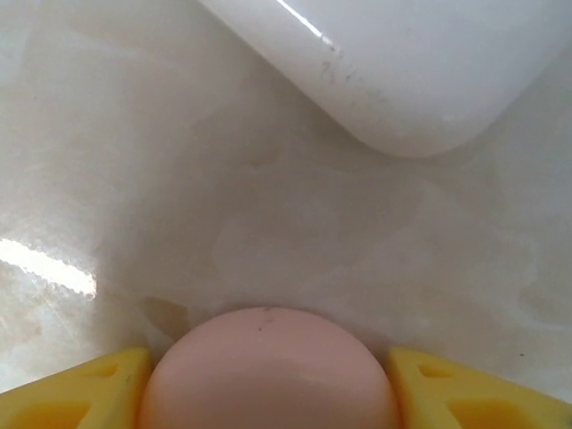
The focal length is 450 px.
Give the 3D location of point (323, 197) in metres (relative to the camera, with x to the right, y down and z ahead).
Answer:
(0.007, -0.003, 0.085)

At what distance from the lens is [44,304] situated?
0.294 feet

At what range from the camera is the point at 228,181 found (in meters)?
0.084

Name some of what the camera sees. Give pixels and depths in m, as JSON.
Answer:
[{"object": "pink charging case", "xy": [267, 404], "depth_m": 0.075}, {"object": "closed white charging case", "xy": [392, 25], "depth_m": 0.059}]

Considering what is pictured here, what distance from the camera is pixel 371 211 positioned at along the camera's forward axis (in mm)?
86

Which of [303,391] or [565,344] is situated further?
[565,344]

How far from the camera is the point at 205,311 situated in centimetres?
9.1

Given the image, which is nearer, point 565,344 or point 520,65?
point 520,65

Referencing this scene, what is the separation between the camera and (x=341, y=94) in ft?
0.211

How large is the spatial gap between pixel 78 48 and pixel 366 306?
72mm

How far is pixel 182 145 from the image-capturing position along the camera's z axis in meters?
0.081

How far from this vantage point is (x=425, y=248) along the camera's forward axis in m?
0.089

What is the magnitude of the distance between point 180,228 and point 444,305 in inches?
2.15

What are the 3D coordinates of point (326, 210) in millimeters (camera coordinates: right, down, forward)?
(8, -1, 86)

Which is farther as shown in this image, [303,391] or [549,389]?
[549,389]

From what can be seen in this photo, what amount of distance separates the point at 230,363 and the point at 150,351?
0.081 feet

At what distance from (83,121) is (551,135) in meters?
0.085

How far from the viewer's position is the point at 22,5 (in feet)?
0.242
